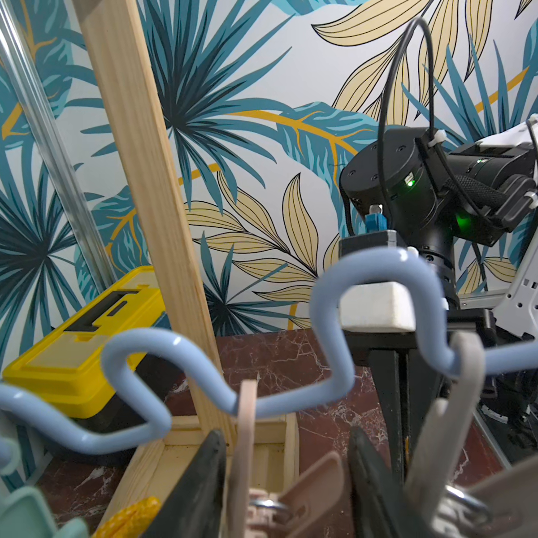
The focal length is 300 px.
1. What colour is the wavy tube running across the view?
The wavy tube is light blue.
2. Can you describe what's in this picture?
A wavy tube with clothespin-like clips crosses in front of a black robot arm, a toolbox and a wooden tray, with leafy wallpaper behind them.
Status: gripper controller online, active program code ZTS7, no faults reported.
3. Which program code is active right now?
It's ZTS7.
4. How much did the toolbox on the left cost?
I can't tell its price from the photo.
